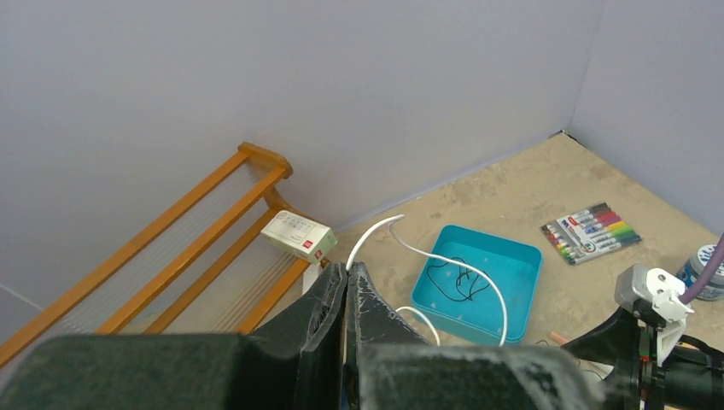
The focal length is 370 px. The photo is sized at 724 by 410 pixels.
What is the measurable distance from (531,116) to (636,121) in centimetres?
20.2

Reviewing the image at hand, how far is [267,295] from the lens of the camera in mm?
548

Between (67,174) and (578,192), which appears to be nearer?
(67,174)

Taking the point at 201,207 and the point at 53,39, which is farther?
the point at 201,207

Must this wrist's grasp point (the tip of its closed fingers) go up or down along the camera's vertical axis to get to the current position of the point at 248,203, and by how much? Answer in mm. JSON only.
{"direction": "up", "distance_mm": 31}

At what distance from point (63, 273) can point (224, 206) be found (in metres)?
0.303

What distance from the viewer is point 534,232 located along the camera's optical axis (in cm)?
72.7

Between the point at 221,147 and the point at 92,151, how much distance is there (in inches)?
6.72

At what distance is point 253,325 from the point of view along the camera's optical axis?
20.40 inches

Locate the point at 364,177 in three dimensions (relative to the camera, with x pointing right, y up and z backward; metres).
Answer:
(-0.005, 0.064, -0.751)

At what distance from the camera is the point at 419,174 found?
81.1cm

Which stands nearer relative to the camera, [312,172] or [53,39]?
[53,39]

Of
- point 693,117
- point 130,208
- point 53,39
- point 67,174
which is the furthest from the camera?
point 693,117

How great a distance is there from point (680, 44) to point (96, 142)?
36.96 inches

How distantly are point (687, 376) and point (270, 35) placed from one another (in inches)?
23.32

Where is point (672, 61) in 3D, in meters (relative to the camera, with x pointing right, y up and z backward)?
(0.541, 0.261, -0.644)

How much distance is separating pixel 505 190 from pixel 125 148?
71.6cm

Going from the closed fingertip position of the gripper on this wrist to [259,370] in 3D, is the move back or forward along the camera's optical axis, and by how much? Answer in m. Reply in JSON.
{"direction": "back", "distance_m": 0.111}

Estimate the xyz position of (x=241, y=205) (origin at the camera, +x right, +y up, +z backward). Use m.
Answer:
(-0.169, 0.004, -0.490)

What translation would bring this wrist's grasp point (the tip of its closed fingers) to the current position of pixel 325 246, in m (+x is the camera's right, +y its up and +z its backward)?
(-0.056, -0.033, -0.416)

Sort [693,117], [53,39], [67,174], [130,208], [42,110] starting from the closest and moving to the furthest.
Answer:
[53,39] → [42,110] → [67,174] → [130,208] → [693,117]

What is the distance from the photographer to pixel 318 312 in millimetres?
90

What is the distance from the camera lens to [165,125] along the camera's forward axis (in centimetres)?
52.5

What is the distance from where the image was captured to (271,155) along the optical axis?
0.529 meters

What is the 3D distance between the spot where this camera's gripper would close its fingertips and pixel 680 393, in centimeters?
35.4

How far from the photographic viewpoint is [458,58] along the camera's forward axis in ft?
2.145

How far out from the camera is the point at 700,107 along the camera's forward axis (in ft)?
2.068
